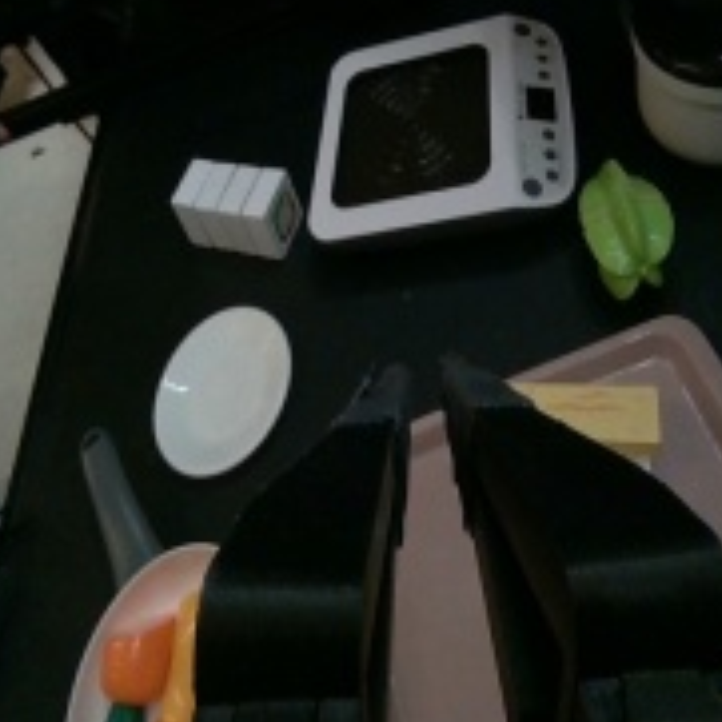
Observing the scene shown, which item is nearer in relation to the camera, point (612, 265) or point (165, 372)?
point (612, 265)

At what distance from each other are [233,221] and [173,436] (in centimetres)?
12.2

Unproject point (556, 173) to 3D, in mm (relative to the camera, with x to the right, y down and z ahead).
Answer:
(125, -90, 391)

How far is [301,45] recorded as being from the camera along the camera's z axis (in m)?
0.602

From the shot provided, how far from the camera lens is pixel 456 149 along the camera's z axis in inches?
16.34

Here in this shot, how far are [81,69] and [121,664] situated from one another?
2.157 ft

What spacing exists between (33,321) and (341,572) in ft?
5.978

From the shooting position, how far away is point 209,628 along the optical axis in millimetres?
73

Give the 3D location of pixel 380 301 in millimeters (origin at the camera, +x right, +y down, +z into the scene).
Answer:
(14, -31, 424)

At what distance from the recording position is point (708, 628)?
0.070m

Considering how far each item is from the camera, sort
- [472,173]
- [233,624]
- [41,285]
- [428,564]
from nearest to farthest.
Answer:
[233,624]
[428,564]
[472,173]
[41,285]

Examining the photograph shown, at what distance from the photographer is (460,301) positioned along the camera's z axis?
1.322 feet

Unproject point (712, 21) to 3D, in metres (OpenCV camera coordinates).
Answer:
(0.207, -0.150, 0.348)

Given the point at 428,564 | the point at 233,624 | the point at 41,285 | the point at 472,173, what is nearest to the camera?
the point at 233,624

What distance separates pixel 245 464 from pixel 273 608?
0.338 m

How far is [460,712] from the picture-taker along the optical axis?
30.0 cm

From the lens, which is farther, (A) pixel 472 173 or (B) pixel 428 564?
(A) pixel 472 173

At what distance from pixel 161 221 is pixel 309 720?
517 mm

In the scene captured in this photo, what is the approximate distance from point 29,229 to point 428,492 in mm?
1878

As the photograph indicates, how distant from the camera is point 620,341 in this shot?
0.343 m

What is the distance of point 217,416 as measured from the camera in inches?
16.71

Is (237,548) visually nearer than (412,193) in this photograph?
Yes

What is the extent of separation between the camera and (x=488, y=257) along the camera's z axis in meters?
0.411
